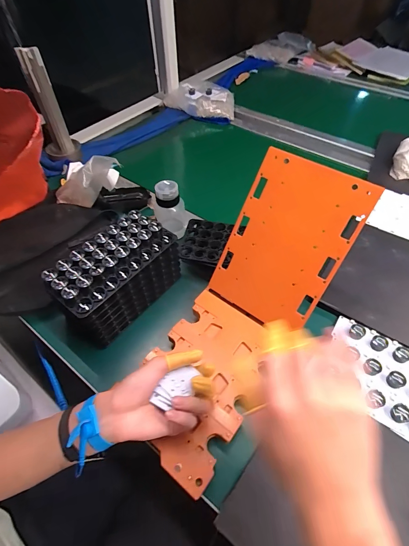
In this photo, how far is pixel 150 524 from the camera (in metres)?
0.47

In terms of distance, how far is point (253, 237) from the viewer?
446 mm

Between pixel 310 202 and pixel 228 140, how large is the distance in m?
0.61

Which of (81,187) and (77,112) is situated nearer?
(81,187)

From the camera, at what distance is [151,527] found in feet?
1.55

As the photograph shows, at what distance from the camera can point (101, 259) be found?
0.44 metres

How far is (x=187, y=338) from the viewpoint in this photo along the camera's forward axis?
45.3 centimetres

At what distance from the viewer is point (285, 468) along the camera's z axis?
0.690 ft

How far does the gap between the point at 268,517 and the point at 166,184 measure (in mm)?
515

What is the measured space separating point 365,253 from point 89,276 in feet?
1.62

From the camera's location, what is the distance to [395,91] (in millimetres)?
1078

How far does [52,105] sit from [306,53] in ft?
3.49

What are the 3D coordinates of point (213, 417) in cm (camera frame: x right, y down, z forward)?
(1.1, 18.7, 38.2)

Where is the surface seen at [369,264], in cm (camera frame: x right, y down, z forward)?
(31.0, -1.5, 55.3)

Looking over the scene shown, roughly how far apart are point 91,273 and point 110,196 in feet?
1.00

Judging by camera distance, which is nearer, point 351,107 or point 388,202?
point 388,202

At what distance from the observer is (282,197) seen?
0.42 meters

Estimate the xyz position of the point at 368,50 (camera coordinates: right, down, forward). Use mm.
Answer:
(678, -916, 1214)

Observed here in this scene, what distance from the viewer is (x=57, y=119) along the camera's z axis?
28.39 inches

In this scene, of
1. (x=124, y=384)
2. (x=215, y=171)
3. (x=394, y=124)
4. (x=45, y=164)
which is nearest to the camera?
(x=124, y=384)

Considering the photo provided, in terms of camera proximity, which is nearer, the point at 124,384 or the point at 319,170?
the point at 124,384

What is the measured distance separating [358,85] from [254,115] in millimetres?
488

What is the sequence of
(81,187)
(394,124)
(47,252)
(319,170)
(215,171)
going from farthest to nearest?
(394,124), (215,171), (81,187), (47,252), (319,170)
